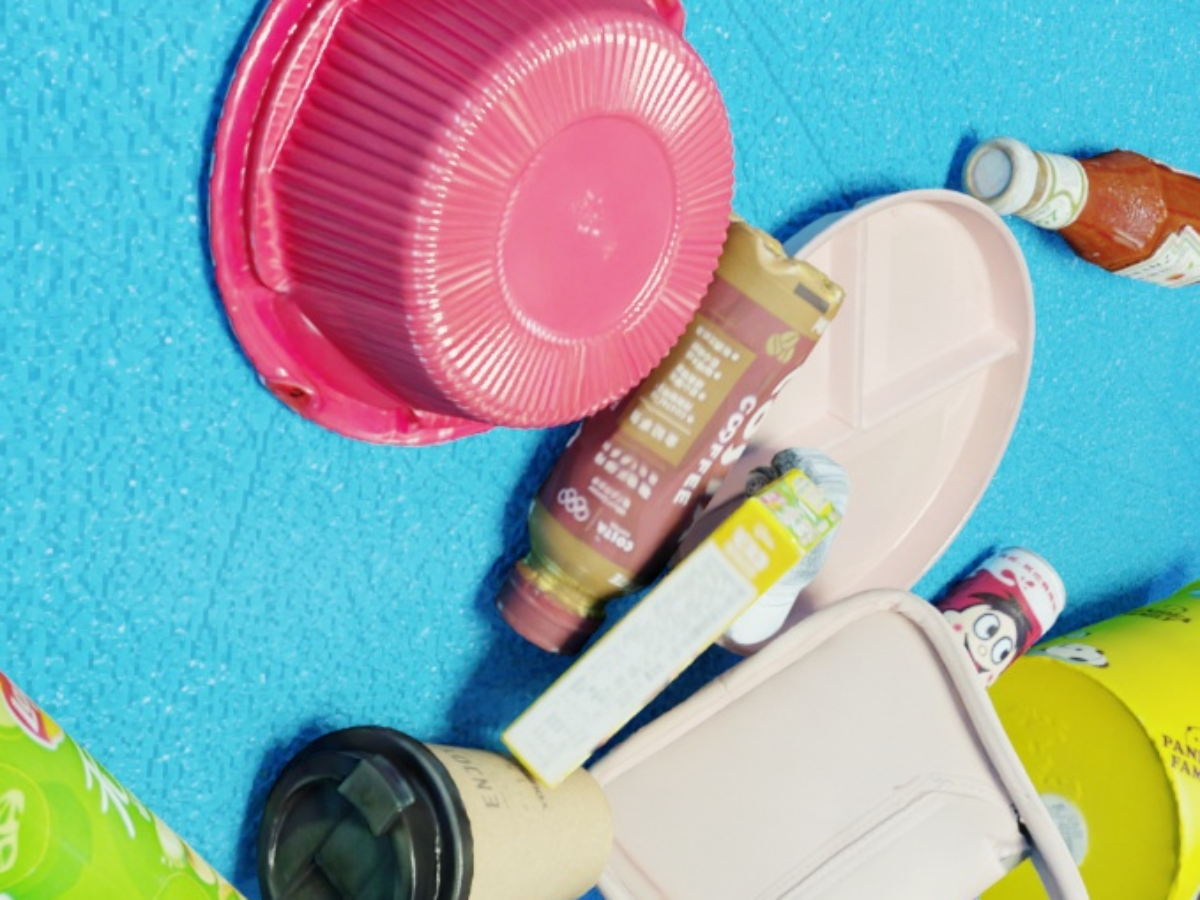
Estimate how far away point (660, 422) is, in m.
0.585
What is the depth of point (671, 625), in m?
0.619
